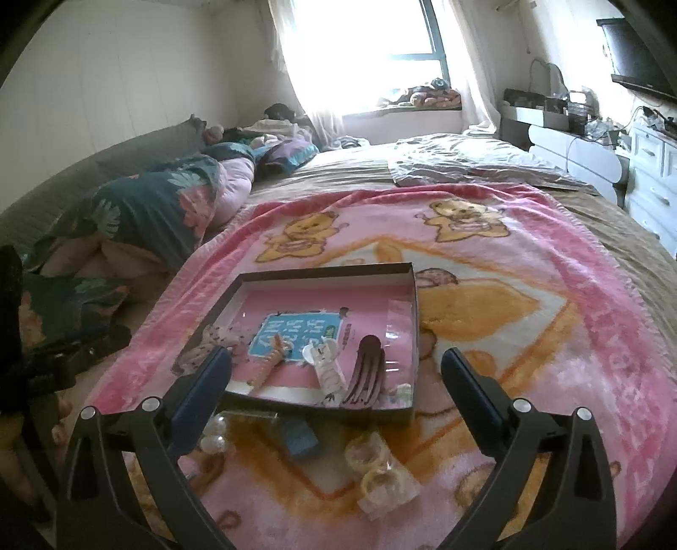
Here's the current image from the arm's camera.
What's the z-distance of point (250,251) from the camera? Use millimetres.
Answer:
602mm
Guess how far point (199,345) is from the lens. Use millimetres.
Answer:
331mm
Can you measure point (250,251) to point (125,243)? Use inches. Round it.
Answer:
13in
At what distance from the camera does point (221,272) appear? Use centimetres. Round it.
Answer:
55cm
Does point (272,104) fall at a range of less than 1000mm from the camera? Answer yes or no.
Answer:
no
